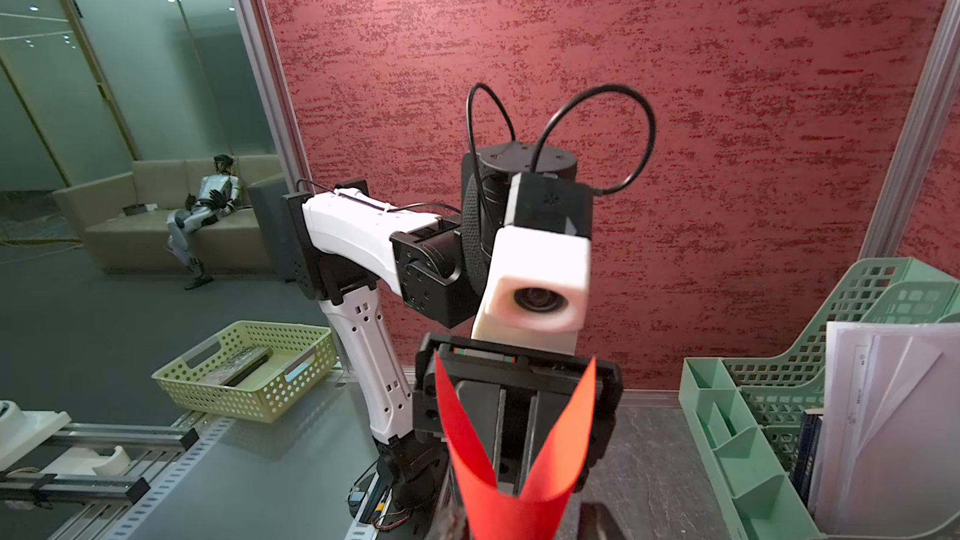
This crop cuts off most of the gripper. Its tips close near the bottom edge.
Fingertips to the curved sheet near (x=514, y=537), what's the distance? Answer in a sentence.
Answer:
Distance from the claw tips to the curved sheet near (x=514, y=537) is estimated at 24 millimeters.
